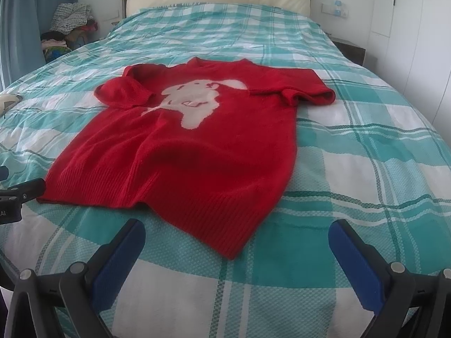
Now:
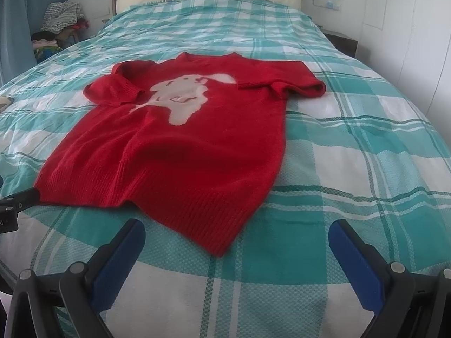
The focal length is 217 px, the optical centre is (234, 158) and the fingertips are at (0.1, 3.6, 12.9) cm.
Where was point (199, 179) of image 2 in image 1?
[211, 183]
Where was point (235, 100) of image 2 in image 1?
[246, 106]
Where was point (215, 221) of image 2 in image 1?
[227, 224]
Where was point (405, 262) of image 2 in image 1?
[409, 266]
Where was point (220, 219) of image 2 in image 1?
[232, 222]
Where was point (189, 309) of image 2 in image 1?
[198, 310]
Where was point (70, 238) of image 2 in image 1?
[79, 237]
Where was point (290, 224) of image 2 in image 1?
[300, 228]
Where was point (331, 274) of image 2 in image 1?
[339, 278]
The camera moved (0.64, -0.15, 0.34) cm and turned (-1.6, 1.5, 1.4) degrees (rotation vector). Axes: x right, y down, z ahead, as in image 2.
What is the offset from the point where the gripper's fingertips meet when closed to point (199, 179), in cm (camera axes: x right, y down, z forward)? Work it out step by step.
Match in image 1: (211, 183)
Lens distortion: small
Without the rotation = (211, 183) rotated by (1.6, -1.5, -1.4) degrees = (206, 178)
Disparity in x = 206 - 199 = 7 px, too small to triangulate
Estimated depth ~ 20.1 cm
Right of the camera = (x - centre x) * depth / focal length = (199 - 234) * 20.1 / 217 = -3.2 cm
Down from the camera = (y - centre y) * depth / focal length = (179 - 158) * 20.1 / 217 = 1.9 cm
Offset = (right, down, depth) - fingertips = (-3.2, 1.9, 20.1) - (0.1, 3.6, 12.9) = (-3.3, -1.7, 7.2) cm
If I closed now, would that point be between the fingertips? no
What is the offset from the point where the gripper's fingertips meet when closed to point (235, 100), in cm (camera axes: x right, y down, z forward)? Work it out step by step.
Match in image 1: (246, 106)
Lens distortion: small
Without the rotation = (246, 106) rotated by (1.6, -1.5, -1.4) degrees = (239, 99)
Disparity in x = 239 - 235 = 4 px, too small to triangulate
Estimated depth ~ 34.0 cm
Right of the camera ~ 0.2 cm
Down from the camera ~ -9.4 cm
Offset = (right, down, depth) - fingertips = (0.2, -9.4, 34.0) - (0.1, 3.6, 12.9) = (0.1, -13.0, 21.1) cm
If I closed now, would that point be between the fingertips? no
